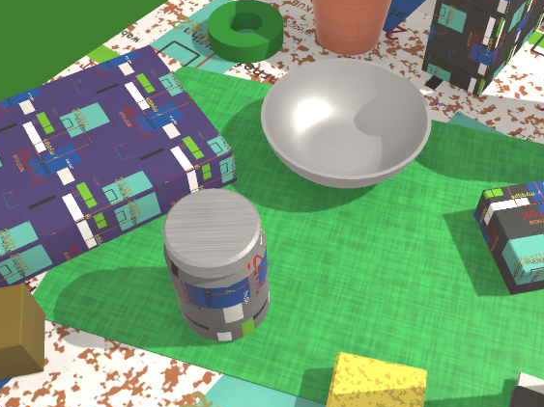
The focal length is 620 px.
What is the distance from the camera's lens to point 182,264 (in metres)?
0.343

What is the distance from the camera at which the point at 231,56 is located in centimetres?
58.1

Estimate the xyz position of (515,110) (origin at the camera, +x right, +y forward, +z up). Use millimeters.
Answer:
(214, 539, 82)

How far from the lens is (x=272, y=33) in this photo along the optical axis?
22.86 inches

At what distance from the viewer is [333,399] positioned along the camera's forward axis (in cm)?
35.8

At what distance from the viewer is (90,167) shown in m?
0.462

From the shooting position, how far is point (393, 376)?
36.6 cm

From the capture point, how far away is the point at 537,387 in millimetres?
374

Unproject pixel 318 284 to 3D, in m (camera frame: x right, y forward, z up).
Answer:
(0.033, 0.435, -0.058)

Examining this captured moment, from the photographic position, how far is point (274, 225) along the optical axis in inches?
18.44

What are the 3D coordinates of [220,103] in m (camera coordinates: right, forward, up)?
(-0.045, 0.551, 0.088)

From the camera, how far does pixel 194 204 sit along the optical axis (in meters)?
0.361

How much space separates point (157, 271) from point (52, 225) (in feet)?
0.256
